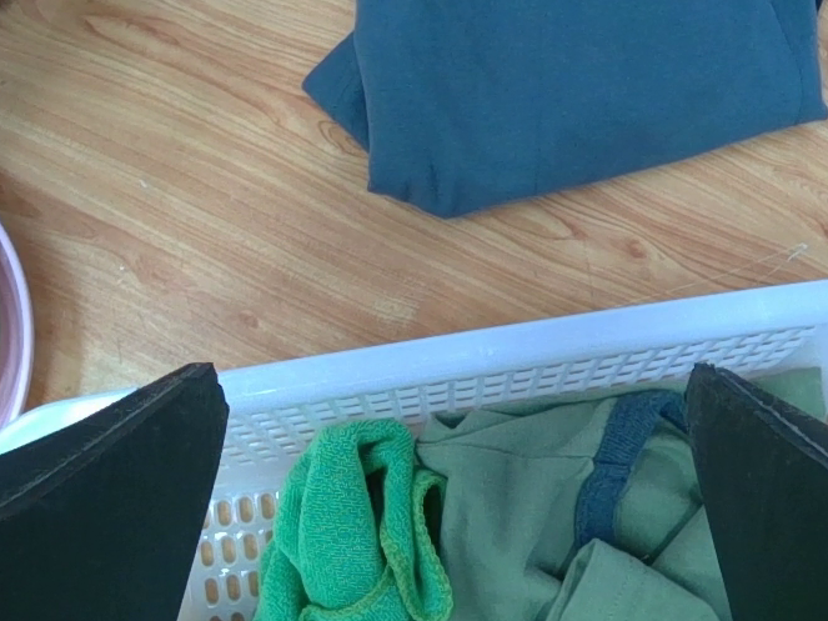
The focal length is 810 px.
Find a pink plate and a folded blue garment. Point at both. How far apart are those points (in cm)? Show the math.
Pink plate: pixel (19, 334), depth ~ 35.0 cm
Folded blue garment: pixel (588, 11), depth ~ 36.2 cm
Offset in the image plane ~ 28.9 cm
Depth offset = 36.2 - 35.0 = 1.2 cm
Straight-line distance = sqrt(offset in the image plane**2 + depth offset**2) = sqrt(28.9**2 + 1.2**2) = 28.9 cm
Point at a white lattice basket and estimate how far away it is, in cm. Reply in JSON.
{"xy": [796, 326], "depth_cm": 27.9}
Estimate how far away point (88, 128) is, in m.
0.377
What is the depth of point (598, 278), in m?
0.379
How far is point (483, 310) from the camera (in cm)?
37.4
